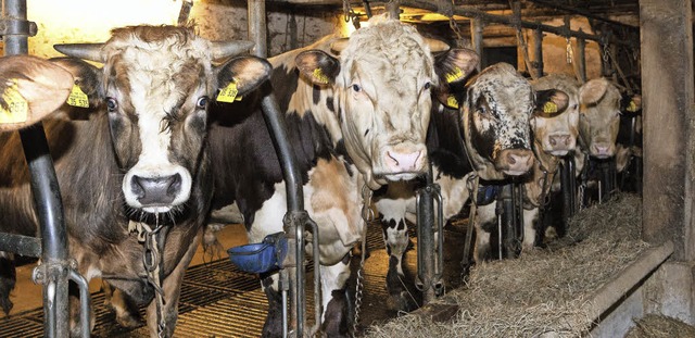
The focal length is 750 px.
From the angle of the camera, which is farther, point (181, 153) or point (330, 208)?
point (330, 208)

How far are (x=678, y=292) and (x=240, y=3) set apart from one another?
586 centimetres

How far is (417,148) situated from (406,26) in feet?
3.03

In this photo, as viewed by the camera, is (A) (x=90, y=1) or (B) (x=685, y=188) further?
(A) (x=90, y=1)

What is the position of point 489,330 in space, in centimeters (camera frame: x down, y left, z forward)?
(77, -68, 357)

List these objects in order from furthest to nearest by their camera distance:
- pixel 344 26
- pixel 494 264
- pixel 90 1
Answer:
1. pixel 344 26
2. pixel 90 1
3. pixel 494 264

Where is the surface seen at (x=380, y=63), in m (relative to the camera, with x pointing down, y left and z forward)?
(-0.57, -0.18, 4.09)

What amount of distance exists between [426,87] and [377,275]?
11.0 feet

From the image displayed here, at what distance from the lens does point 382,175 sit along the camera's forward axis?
383cm

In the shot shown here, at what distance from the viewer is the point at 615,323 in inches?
194

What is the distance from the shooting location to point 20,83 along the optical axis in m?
2.18

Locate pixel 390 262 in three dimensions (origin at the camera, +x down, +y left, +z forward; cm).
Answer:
(75, -34, 602)

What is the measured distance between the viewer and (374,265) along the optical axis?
765 centimetres

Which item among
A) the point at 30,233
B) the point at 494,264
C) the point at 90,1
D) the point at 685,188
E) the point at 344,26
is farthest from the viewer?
the point at 344,26

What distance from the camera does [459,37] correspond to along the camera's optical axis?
19.7ft

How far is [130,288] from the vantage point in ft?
12.9

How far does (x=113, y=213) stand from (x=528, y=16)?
8.35 m

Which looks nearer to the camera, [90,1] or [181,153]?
[181,153]

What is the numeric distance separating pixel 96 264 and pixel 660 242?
13.8 feet

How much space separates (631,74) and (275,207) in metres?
10.8

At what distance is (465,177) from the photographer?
6.19m

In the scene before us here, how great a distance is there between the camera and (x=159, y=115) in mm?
3117

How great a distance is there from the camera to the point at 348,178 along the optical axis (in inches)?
180
